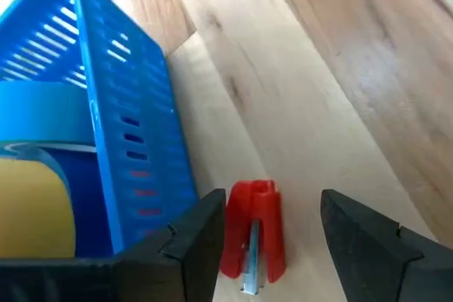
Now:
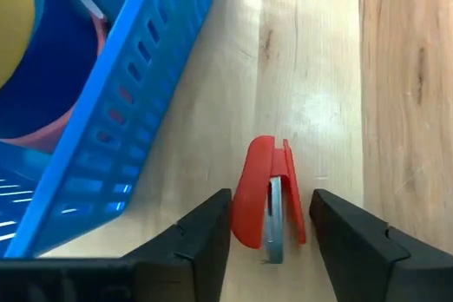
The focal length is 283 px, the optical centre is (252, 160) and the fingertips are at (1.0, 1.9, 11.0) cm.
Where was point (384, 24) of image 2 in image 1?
[318, 3]
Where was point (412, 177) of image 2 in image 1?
[434, 125]
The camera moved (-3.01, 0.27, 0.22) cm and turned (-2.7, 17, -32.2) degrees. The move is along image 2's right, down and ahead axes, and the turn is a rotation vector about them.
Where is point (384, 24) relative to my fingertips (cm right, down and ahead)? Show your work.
Match in image 1: (318, 3)
Lens distortion: small
With the camera's turn undone = (318, 3) rotated by (2.7, -17, 32.2) degrees = (311, 32)
Parallax in x = 311 - 384 = -73 px
Pixels from centre = 311 - 252 = 59 px
Depth = (focal length · move right - pixels from centre · move ahead) / parallax = (283 · (-3.01) - 59 · 0.22) / (-73) = (-851.83 - 12.98) / (-73) = -864.81 / (-73) = 11.8 cm
Right of the camera = (x - centre x) · depth / focal length = (384 - 252) · 11.8 / 283 = 5.5 cm
Down from the camera = (y - centre y) · depth / focal length = (24 - 160) · 11.8 / 283 = -5.7 cm
Offset = (right, down, depth) - fingertips = (5.5, -5.7, 11.8) - (1.0, 1.9, 11.0) = (4.5, -7.6, 0.8) cm
Would the fingertips close on that exact spot? no
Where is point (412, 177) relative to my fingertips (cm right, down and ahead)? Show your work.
Match in image 1: (434, 125)
Lens distortion: small
With the camera's turn undone = (434, 125) rotated by (2.7, -17, 32.2) degrees = (331, 186)
Parallax in x = 331 - 412 = -81 px
Pixels from centre = 331 - 252 = 79 px
Depth = (focal length · move right - pixels from centre · move ahead) / parallax = (283 · (-3.01) - 79 · 0.22) / (-81) = (-851.83 - 17.38) / (-81) = -869.21 / (-81) = 10.7 cm
Right of the camera = (x - centre x) · depth / focal length = (412 - 252) · 10.7 / 283 = 6.0 cm
Down from the camera = (y - centre y) · depth / focal length = (177 - 160) · 10.7 / 283 = 0.6 cm
Offset = (right, down, depth) - fingertips = (6.0, 0.6, 10.7) - (1.0, 1.9, 11.0) = (5.0, -1.3, -0.3) cm
Would the fingertips close on that exact spot? no
